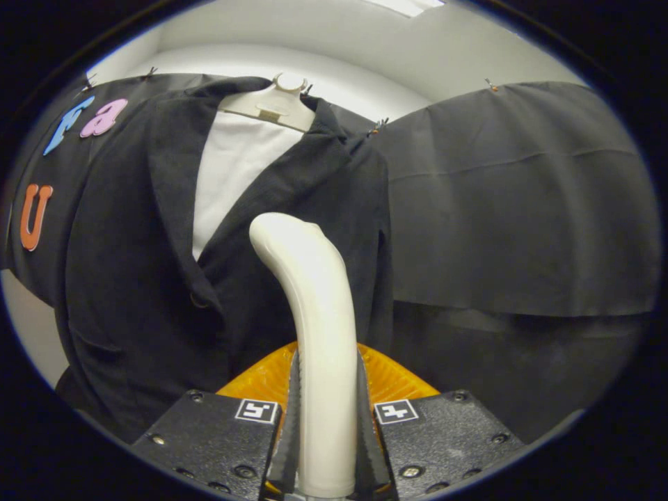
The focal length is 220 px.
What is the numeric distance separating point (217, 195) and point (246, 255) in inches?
2.88

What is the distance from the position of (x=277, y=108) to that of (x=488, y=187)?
1.444 feet

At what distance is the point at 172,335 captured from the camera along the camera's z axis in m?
0.141

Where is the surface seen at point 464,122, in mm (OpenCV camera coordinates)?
(364, -412, 442)

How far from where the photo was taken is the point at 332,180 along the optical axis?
0.239 m

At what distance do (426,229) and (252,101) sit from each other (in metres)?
0.470

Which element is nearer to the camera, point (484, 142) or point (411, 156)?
point (484, 142)

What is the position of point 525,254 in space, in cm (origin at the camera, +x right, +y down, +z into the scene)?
(35.4, 0.6, 30.0)

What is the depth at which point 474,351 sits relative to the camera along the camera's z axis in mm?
341

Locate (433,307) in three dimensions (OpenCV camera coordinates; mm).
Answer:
(224, 147, 452)

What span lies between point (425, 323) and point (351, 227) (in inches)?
14.28

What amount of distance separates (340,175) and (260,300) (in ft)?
0.578

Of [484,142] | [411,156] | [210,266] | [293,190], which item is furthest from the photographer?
[411,156]

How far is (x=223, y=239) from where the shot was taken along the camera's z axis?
17.7cm

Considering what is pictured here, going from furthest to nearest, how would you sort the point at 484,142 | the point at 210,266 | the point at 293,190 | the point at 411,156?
the point at 411,156, the point at 484,142, the point at 293,190, the point at 210,266

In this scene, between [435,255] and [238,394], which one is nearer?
[238,394]

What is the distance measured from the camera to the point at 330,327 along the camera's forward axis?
10.9 cm

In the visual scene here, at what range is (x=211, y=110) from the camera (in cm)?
17.7

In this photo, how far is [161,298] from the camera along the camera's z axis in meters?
0.141

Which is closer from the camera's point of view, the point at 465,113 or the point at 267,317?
the point at 267,317

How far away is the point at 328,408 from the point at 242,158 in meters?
0.248

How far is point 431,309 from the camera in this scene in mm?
458

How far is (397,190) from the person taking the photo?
62.5 cm
